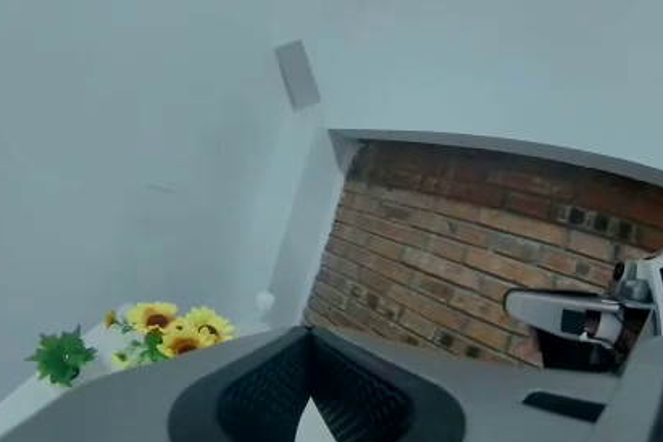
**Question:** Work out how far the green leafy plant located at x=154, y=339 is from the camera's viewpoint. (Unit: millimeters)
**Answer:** 303 millimeters

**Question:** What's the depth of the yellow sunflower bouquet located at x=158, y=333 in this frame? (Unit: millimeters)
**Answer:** 310 millimeters

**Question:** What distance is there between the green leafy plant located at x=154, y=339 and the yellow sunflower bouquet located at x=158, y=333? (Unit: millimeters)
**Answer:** 13 millimeters

